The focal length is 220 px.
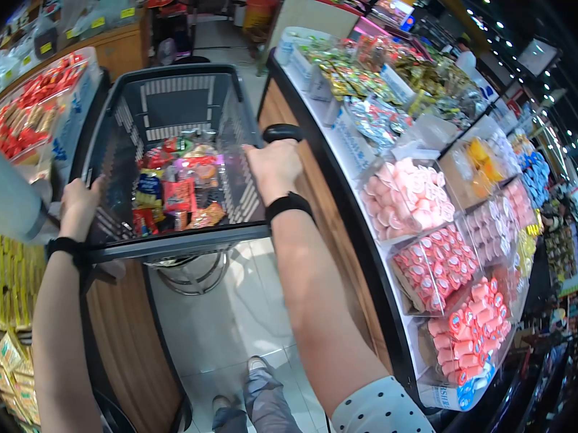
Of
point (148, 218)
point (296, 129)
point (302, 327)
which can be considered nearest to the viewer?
point (302, 327)

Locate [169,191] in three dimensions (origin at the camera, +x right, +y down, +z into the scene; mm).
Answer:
(-285, -60, 477)

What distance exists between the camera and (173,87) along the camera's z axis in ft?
1.476

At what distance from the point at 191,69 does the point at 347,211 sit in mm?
575

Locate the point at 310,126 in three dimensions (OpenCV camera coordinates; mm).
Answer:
(69, -286, 664)

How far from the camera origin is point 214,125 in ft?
1.961

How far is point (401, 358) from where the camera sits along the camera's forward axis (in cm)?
43.7

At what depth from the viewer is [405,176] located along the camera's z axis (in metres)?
0.476

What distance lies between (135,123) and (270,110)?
24.07 inches

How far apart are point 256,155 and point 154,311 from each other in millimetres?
975

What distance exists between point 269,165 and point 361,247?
0.346 m

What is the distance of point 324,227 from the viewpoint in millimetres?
721

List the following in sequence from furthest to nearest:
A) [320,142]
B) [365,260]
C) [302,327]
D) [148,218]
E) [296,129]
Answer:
[320,142], [365,260], [148,218], [296,129], [302,327]

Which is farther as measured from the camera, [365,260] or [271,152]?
[365,260]

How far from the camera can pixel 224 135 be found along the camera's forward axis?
23.37 inches

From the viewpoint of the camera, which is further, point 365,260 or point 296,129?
point 365,260

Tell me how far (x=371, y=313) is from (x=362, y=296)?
5.8 cm

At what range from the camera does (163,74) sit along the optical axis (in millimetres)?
439

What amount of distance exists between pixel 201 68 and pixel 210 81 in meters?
0.050

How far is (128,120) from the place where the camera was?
0.419 metres

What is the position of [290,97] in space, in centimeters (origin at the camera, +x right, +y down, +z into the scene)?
(0.6, -43.3, 72.4)

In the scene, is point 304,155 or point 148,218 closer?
point 148,218

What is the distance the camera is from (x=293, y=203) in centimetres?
26.5
